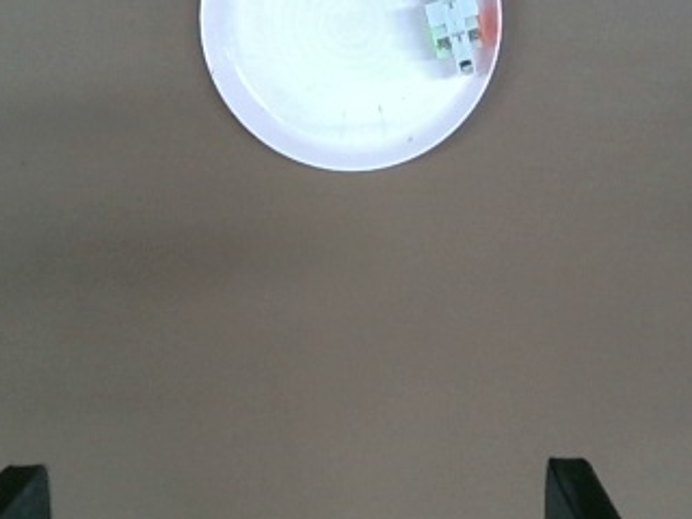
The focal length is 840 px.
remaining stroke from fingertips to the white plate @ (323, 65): 15.0 inches
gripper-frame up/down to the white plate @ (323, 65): Up 3.6 inches
